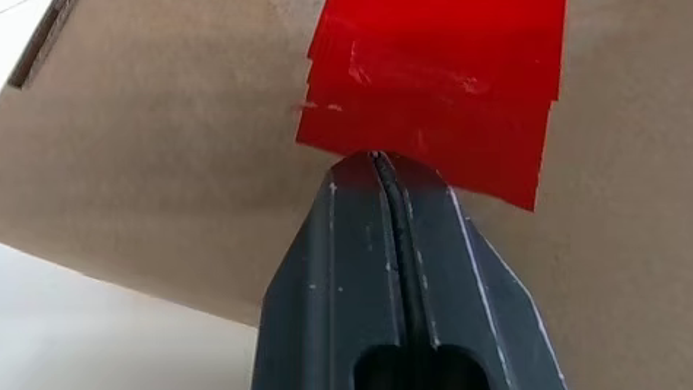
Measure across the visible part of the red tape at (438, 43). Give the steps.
Real size: about 4.7 cm
Opposite edges: (322, 9), (560, 79)
Size in pixels = sqrt((560 - 322)^2 + (79 - 9)^2) = 248 px
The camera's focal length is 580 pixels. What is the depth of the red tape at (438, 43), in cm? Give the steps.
Depth = focal length * real size / size in pixels = 580 * 4.7 / 248 = 11.0 cm
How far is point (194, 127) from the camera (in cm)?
10.9
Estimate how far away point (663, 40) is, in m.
0.112
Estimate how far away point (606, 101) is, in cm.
10.6
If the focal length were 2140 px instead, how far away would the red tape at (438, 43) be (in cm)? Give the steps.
Depth = focal length * real size / size in pixels = 2140 * 4.7 / 248 = 40.6 cm
